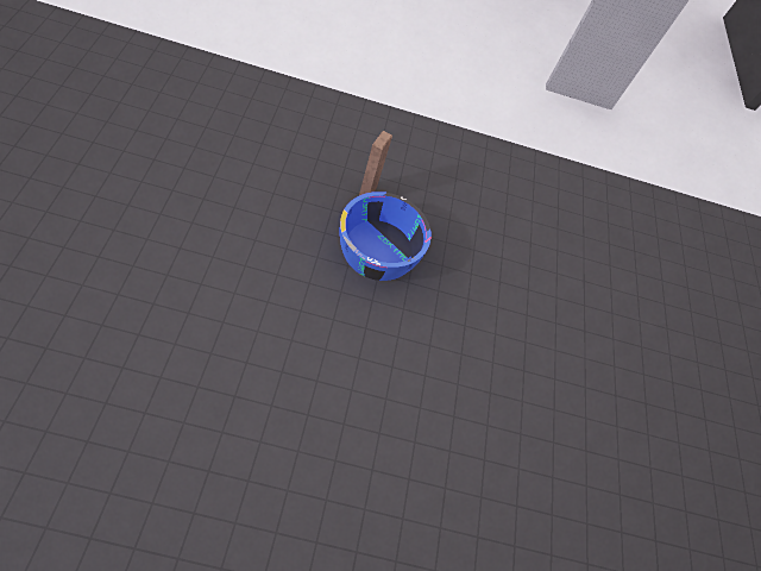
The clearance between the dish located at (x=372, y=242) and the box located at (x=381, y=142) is 13mm.
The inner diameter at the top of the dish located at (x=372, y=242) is 63mm.
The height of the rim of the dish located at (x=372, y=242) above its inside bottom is 26mm.
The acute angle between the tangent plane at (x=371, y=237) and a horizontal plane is 0 deg.
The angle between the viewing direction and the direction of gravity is 33 deg.
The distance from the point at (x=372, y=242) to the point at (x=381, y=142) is 78mm.
